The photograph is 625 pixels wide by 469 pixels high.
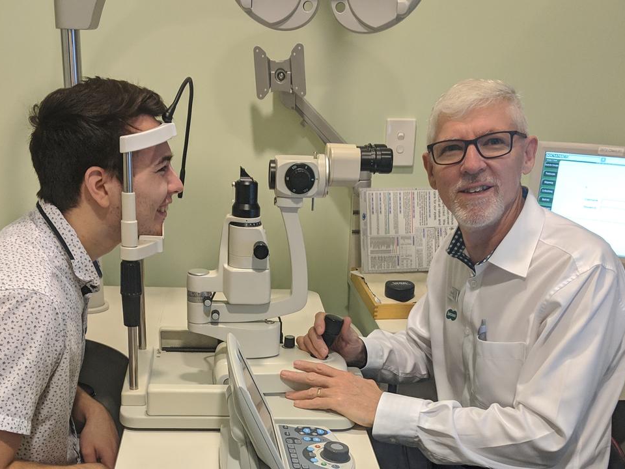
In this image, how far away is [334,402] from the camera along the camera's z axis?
124cm

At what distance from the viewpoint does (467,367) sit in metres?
1.48

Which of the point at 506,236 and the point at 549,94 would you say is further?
the point at 549,94

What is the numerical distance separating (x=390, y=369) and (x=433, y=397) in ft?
0.81

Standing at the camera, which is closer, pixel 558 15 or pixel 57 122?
pixel 57 122

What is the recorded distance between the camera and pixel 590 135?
7.24 feet

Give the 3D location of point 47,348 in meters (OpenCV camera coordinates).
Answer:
(-0.44, 0.19, 1.04)

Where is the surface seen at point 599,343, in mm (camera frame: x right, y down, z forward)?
(546, 208, 1230)

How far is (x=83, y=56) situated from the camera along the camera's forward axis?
1.94 metres

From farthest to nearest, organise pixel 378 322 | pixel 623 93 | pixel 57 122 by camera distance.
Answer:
pixel 623 93, pixel 378 322, pixel 57 122

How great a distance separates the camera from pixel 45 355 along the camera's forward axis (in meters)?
1.04

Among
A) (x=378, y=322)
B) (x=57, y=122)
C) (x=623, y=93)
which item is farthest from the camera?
(x=623, y=93)

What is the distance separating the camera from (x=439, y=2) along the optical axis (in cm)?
203

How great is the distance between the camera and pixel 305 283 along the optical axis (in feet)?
4.56

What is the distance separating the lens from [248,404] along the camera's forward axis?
958 millimetres

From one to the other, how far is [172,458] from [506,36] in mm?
1652

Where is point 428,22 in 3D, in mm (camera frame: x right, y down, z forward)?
(367, -674, 2040)

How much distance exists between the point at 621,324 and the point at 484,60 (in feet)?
3.60

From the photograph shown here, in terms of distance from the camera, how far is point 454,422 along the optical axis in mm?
1278

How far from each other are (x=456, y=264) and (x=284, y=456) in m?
0.74

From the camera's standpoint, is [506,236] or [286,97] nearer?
[506,236]

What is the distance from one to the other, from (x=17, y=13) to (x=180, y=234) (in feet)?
2.72

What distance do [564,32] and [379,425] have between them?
150cm
